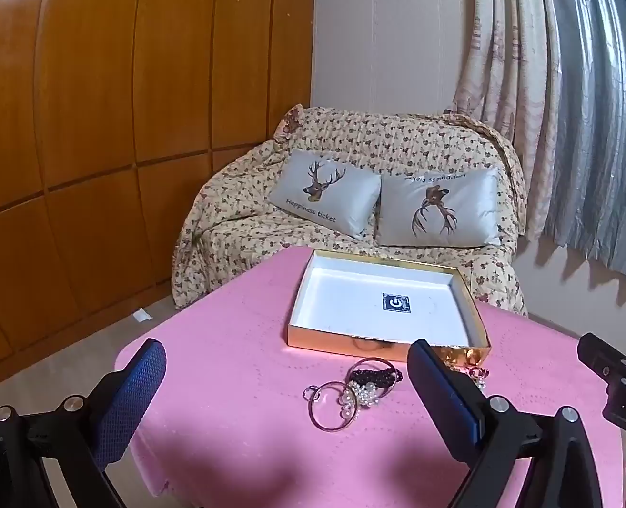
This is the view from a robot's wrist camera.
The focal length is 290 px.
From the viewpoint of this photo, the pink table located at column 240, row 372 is 0.344 metres away.
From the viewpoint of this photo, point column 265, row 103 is 1.407 metres away.
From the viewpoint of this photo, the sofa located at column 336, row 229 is 1.296 metres away.
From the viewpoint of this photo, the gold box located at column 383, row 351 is 0.379 metres away.
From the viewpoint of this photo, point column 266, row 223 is 1.291 metres away.
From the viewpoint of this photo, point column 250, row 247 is 1.131 metres away.
